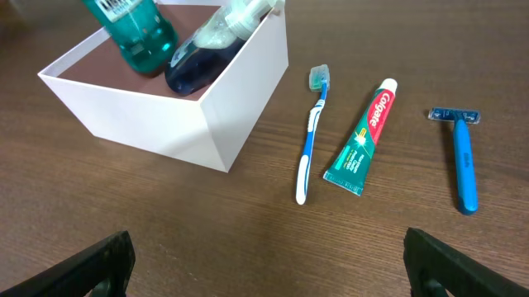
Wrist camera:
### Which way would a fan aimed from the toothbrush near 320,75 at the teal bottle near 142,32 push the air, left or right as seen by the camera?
left

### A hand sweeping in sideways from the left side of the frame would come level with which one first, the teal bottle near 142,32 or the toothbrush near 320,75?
the teal bottle

